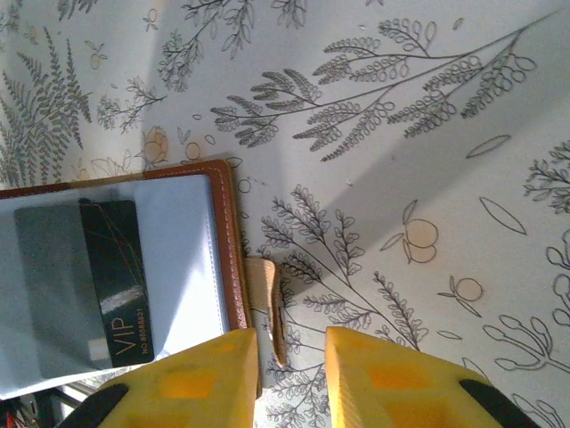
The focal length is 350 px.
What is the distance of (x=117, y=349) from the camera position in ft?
0.51

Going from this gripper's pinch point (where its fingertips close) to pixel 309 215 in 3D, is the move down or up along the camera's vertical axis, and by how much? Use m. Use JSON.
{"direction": "up", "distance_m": 0.035}

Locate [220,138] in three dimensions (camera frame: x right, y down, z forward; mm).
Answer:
(-28, -31, 142)

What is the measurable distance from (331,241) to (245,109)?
0.06m

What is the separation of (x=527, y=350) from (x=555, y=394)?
12mm

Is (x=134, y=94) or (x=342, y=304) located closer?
(x=342, y=304)

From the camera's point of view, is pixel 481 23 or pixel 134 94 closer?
pixel 481 23

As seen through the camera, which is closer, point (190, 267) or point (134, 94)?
point (190, 267)

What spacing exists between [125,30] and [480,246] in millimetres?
179

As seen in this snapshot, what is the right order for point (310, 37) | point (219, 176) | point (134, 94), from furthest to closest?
point (134, 94), point (219, 176), point (310, 37)

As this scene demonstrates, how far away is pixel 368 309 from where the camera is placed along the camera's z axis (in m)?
0.12

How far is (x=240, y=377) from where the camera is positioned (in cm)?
7.0

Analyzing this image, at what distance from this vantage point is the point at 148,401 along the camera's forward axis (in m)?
0.06

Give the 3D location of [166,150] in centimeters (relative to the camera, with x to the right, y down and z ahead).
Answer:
(-5.7, -3.0, 16.2)

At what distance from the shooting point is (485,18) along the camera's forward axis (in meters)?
0.09

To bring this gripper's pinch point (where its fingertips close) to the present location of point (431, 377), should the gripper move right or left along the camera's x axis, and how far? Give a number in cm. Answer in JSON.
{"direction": "right", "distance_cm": 2.6}

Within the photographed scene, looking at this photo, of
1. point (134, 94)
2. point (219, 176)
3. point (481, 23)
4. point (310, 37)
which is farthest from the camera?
point (134, 94)

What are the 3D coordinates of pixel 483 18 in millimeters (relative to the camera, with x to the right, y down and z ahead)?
(50, -50, 87)

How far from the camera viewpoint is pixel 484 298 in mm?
97

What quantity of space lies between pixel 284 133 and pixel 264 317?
0.245ft

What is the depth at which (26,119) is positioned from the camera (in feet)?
0.79

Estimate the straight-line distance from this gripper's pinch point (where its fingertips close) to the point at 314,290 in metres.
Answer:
0.04

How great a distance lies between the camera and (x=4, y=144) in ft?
0.88

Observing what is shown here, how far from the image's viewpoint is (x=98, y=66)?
0.18 metres

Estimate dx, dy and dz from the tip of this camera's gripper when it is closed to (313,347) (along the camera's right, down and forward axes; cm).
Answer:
(0.9, 1.5, 3.9)

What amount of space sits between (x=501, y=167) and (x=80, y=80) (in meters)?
0.21
